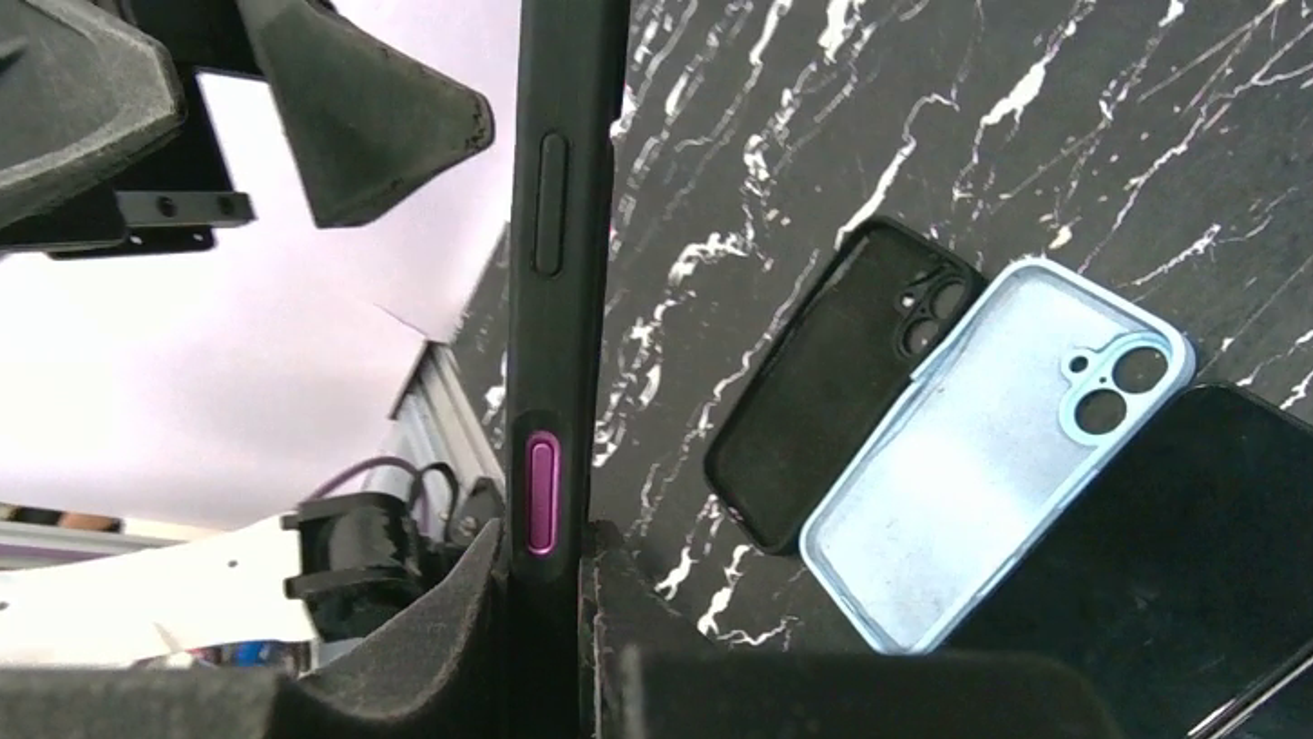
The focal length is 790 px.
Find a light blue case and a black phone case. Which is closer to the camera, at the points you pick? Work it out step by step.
Light blue case: pixel (977, 460), depth: about 29.3 cm
Black phone case: pixel (828, 384), depth: about 35.7 cm
Depths: 29.3 < 35.7
Closer to the camera: light blue case
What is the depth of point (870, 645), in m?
0.320
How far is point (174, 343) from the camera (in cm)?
65.6
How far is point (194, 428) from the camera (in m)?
0.708
